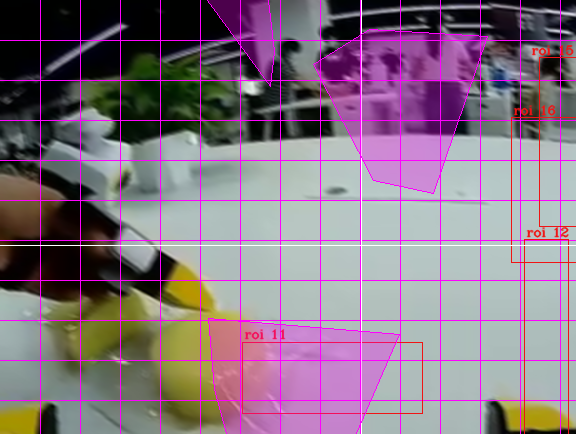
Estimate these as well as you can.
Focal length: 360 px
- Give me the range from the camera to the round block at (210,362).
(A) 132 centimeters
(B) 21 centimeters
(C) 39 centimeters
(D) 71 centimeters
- B
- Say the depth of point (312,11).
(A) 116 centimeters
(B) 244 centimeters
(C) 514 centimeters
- C
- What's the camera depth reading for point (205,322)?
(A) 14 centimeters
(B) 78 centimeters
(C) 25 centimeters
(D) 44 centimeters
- C
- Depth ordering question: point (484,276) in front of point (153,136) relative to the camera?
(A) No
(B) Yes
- B
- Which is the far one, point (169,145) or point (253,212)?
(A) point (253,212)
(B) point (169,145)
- B
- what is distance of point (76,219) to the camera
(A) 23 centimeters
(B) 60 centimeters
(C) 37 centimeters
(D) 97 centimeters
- A
